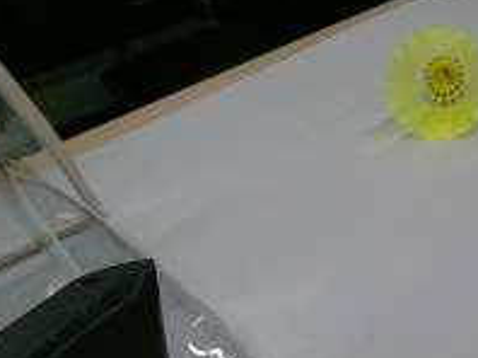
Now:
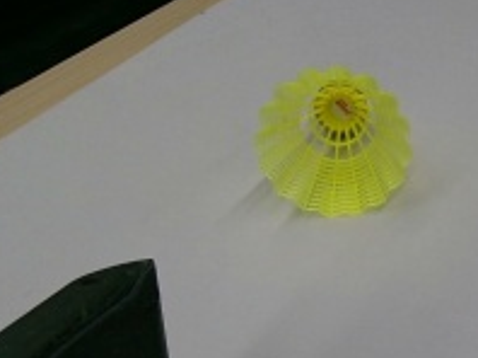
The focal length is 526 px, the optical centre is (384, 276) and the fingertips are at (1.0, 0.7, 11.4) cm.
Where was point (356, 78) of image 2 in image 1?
[457, 39]
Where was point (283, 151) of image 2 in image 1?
[402, 92]
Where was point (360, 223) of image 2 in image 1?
[451, 146]
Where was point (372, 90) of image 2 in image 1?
[468, 47]
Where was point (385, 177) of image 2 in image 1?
[471, 112]
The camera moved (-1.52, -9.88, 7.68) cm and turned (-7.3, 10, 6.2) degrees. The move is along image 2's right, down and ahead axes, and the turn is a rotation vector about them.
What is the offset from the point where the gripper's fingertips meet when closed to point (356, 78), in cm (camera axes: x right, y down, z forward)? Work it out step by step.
Match in image 1: (457, 39)
Lens distortion: small
Corrected for the turn = (457, 39) rotated by (7.3, -10, -6.2) degrees = (335, -48)
Disparity in y = -48 − 78 = -126 px
Pixels from centre = -48 − 276 = -324 px
Depth = (focal length × move down − pixels from centre × move ahead) / disparity = (526 × (-9.88) − (-324) × 7.68) / (-126) = (-5196.88 − (-2488.32)) / (-126) = -2708.56 / (-126) = 21.5 cm
Right of the camera = (x − centre x) × depth / focal length = (356 − 384) × 21.5 / 526 = -1.1 cm
Down from the camera = (y − centre y) × depth / focal length = (78 − 276) × 21.5 / 526 = -8.1 cm
Offset = (right, down, depth) − fingertips = (-1.1, -8.1, 21.5) − (1.0, 0.7, 11.4) = (-2.1, -8.8, 10.1) cm
Is that point where the fingertips would close? no
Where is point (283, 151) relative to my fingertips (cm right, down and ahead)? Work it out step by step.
Match in image 1: (402, 92)
Lens distortion: small
Corrected for the turn = (402, 92) rotated by (7.3, -10, -6.2) degrees = (283, 14)
Disparity in y = 14 − 151 = -137 px
Pixels from centre = 14 − 276 = -262 px
Depth = (focal length × move down − pixels from centre × move ahead) / disparity = (526 × (-9.88) − (-262) × 7.68) / (-137) = (-5196.88 − (-2012.16)) / (-137) = -3184.72 / (-137) = 23.2 cm
Right of the camera = (x − centre x) × depth / focal length = (283 − 384) × 23.2 / 526 = -4.5 cm
Down from the camera = (y − centre y) × depth / focal length = (151 − 276) × 23.2 / 526 = -5.5 cm
Offset = (right, down, depth) − fingertips = (-4.5, -5.5, 23.2) − (1.0, 0.7, 11.4) = (-5.5, -6.2, 11.8) cm
Is that point where the fingertips would close? no
